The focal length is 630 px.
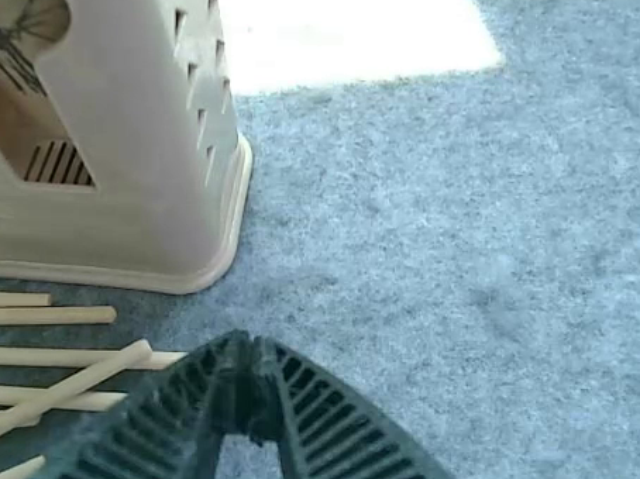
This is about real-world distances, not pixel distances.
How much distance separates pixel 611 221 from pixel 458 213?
52 mm

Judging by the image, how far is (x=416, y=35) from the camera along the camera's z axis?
0.911 ft

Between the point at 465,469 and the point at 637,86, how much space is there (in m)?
0.17

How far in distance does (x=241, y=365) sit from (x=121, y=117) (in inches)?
2.46

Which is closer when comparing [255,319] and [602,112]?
[255,319]

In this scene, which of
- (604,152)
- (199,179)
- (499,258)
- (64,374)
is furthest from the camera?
(604,152)

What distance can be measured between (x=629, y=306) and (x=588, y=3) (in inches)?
5.91

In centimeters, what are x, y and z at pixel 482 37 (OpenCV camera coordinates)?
(7.0, -8.8, 27.7)

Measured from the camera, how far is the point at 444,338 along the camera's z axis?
8.05 inches

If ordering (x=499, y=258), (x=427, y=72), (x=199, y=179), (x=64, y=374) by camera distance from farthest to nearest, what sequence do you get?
(x=427, y=72)
(x=499, y=258)
(x=64, y=374)
(x=199, y=179)

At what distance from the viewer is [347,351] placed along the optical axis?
0.20 metres

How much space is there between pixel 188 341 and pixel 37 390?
4.7 centimetres

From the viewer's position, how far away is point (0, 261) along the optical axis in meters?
0.21

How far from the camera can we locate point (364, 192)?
23.4 cm

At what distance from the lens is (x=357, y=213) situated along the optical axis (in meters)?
0.23

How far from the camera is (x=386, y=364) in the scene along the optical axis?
0.656 feet

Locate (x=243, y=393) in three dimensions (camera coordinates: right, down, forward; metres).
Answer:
(-0.015, 0.029, 0.120)

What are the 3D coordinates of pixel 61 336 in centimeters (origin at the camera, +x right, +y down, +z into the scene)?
(-8.4, 3.2, 20.5)

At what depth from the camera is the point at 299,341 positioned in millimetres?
203

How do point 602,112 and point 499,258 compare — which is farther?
point 602,112

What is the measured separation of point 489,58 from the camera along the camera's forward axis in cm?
27.0

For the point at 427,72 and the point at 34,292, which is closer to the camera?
the point at 34,292

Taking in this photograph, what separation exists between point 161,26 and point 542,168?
0.526 feet
